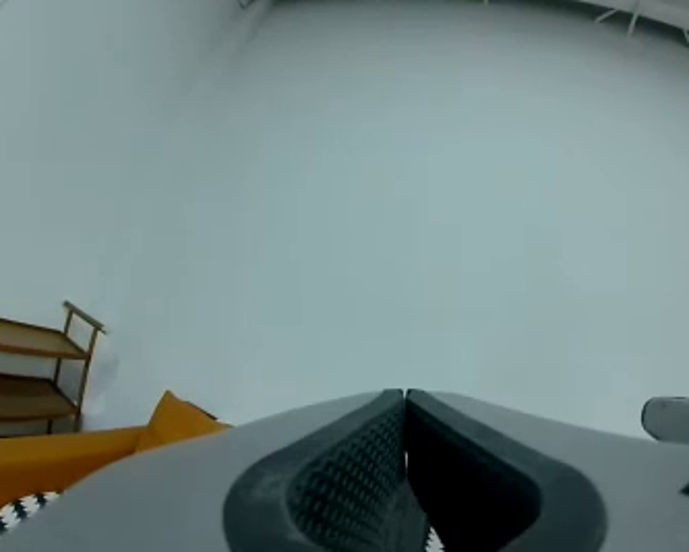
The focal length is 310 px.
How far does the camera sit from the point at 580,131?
0.84 m

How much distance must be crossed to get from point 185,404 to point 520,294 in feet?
3.51

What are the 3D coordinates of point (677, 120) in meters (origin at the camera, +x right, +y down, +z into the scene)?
(1.296, -0.581, 0.711)

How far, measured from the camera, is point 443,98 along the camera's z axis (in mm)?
1034

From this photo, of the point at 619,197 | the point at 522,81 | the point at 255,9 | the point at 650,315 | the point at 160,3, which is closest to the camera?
the point at 650,315

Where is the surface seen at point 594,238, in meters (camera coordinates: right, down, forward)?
(0.762, -0.096, 0.767)

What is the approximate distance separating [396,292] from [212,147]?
1.06 m

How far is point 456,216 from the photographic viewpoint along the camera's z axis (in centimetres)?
92.2

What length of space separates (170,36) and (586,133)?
6.259 ft

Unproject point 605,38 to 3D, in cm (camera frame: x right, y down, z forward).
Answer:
(116.6, -107.8, 86.9)

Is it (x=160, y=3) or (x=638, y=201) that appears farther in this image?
(x=160, y=3)

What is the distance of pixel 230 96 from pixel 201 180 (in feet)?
1.61

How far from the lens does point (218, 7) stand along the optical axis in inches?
53.33

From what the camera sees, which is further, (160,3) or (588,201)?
(160,3)

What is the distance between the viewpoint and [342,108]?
1161mm

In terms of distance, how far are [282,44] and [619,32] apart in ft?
5.70

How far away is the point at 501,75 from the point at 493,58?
4.39 inches

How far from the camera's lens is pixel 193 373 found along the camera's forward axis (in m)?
1.08

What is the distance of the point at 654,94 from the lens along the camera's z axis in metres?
0.76

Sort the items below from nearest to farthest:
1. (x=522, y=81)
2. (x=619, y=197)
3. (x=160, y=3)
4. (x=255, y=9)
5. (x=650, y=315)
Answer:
(x=650, y=315) → (x=619, y=197) → (x=522, y=81) → (x=160, y=3) → (x=255, y=9)

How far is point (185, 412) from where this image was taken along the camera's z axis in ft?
3.00

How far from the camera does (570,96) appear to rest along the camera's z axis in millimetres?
878
